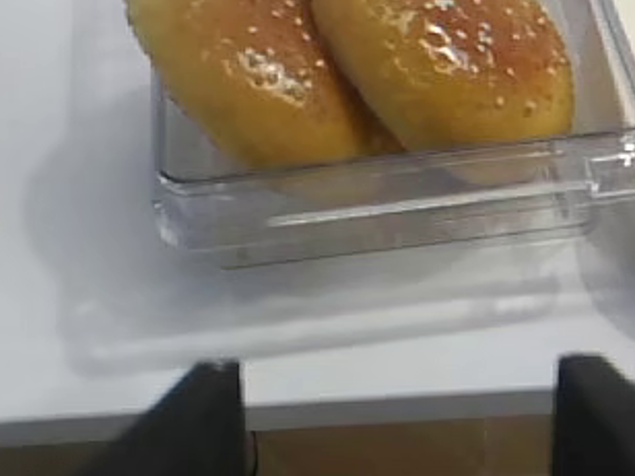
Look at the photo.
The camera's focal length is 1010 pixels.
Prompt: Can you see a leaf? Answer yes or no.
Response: No

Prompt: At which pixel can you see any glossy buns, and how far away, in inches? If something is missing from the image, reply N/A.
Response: [368, 17], 9.9in

